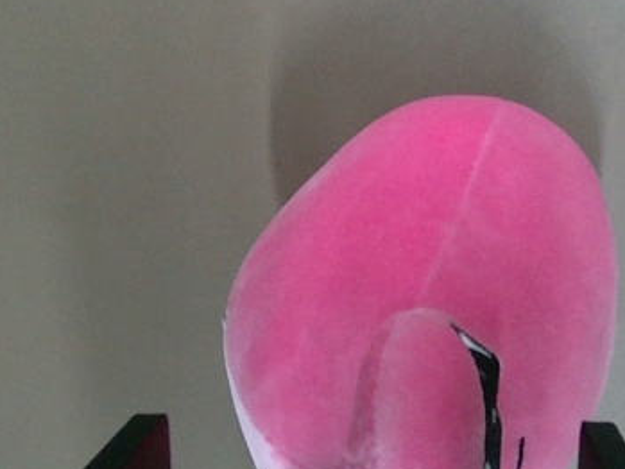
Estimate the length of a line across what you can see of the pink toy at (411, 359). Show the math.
True size ≈ 13.2 cm
Edge pixels: (226, 359), (607, 359)
Size in pixels = 607 - 226 = 381 px
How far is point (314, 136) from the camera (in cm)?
33.0
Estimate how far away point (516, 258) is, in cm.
21.5
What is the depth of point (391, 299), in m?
0.202
